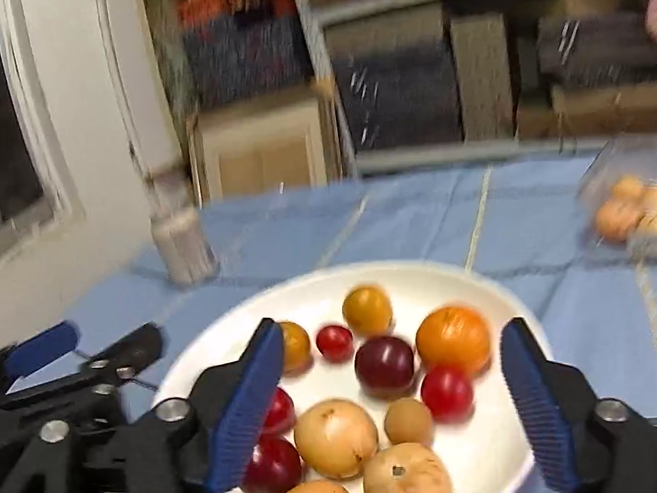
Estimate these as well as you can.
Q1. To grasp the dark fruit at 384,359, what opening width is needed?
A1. roughly 37 millimetres

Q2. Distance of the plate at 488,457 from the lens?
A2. roughly 199 millimetres

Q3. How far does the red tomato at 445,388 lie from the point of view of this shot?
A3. roughly 224 millimetres

